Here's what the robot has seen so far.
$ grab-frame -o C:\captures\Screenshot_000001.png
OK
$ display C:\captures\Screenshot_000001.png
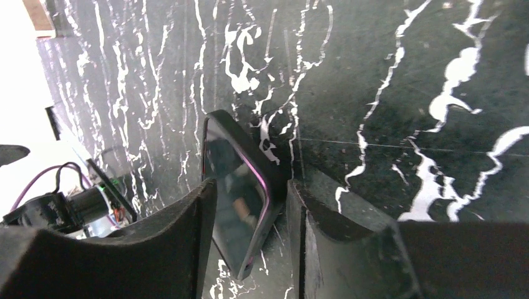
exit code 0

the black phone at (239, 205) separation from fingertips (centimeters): 3.9
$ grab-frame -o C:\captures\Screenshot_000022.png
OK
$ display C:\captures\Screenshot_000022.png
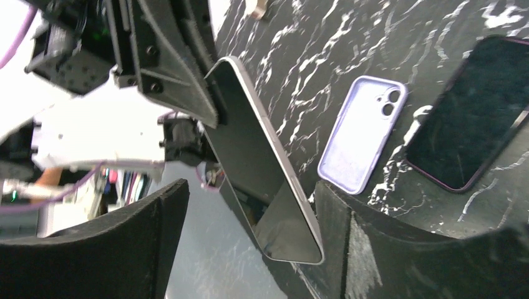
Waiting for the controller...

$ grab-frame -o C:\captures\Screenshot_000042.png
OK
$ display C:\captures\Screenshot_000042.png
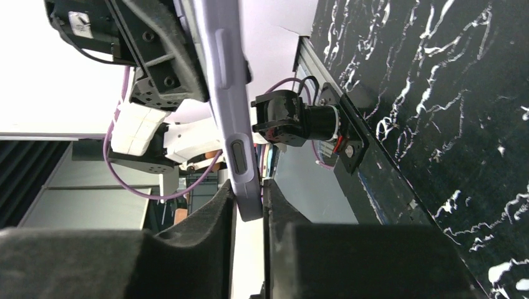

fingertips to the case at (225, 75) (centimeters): 8.2
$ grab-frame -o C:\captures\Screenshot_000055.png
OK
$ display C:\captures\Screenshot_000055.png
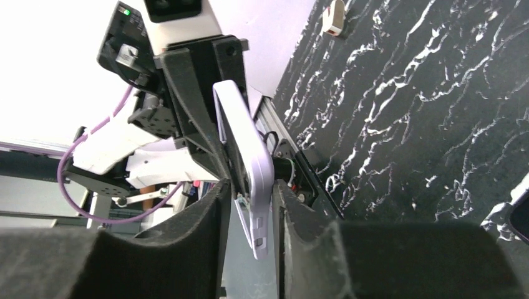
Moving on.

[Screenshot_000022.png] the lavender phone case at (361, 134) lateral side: right
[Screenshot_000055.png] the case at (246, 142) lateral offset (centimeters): left 0.1
